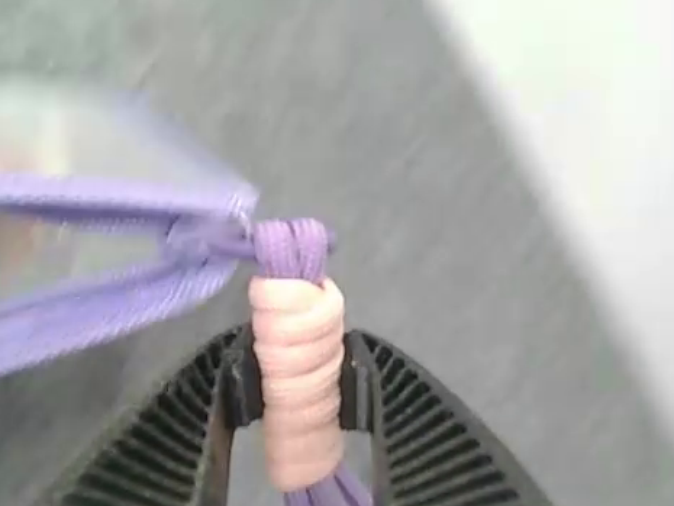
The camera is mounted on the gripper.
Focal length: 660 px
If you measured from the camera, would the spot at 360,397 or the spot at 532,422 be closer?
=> The spot at 360,397
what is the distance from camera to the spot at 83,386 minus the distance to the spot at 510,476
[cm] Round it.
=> 21cm
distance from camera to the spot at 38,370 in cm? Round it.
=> 29cm
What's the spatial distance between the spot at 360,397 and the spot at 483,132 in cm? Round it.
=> 39cm
